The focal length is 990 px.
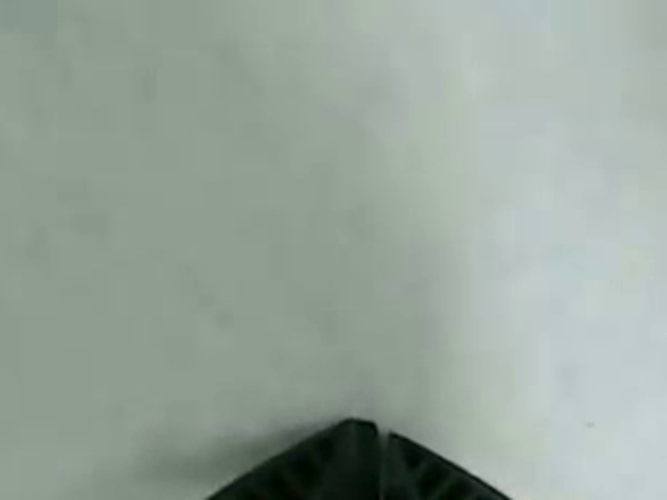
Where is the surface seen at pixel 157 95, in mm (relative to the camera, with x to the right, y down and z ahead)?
(-19, -17, 113)

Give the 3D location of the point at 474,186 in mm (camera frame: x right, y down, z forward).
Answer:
(16, -7, 113)

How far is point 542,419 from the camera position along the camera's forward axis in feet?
0.389

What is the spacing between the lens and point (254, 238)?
116 millimetres

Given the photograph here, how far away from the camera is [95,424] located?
12.1 cm

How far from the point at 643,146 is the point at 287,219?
1.64 inches

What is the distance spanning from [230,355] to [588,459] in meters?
0.046

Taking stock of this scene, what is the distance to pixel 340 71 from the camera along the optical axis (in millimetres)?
112

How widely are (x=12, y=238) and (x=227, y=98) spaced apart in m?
0.029

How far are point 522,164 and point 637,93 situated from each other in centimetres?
1.5

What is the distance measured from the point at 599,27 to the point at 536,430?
4.8 centimetres

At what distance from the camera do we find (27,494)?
12.3cm

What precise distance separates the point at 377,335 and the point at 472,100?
0.029 metres

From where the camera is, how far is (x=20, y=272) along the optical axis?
11.8 centimetres

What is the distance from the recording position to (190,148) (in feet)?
0.375

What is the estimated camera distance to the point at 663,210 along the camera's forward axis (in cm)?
11.3

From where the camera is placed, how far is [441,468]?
11.5 centimetres

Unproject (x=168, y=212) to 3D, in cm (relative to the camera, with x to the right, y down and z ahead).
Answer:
(-1.9, -0.4, 11.6)
